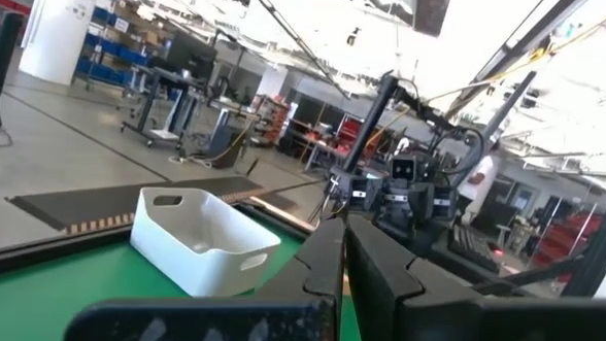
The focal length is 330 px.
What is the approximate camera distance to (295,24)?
15.710ft

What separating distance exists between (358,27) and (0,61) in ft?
12.36

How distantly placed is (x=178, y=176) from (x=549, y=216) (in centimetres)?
428.8

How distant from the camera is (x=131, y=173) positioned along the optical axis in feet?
9.04

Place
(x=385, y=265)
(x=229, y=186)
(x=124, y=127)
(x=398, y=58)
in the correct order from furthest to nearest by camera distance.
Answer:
(x=398, y=58) → (x=124, y=127) → (x=229, y=186) → (x=385, y=265)

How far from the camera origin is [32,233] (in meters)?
1.68

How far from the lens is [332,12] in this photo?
14.868 feet

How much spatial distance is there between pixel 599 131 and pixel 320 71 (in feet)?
11.66

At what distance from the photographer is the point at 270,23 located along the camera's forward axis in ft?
15.94

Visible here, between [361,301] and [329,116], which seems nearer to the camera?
[361,301]

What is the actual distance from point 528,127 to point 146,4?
17.900 ft

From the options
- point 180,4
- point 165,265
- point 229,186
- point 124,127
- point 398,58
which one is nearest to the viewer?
point 165,265

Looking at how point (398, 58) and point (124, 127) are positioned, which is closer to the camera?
point (124, 127)

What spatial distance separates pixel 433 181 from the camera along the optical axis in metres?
0.58

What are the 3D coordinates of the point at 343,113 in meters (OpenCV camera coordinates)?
(0.602, -0.834, 4.900)

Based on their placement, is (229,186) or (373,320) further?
(229,186)

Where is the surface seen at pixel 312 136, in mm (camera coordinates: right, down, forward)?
(150, -509, 5005)

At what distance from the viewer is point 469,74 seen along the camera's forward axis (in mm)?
4127

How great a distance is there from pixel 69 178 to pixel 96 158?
0.51 metres

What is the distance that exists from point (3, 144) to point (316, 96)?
3.59 m

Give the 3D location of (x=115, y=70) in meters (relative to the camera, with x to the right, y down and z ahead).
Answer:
(-2.578, -1.380, 4.663)

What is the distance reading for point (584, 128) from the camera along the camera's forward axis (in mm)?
3787

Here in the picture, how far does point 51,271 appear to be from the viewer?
37.5cm
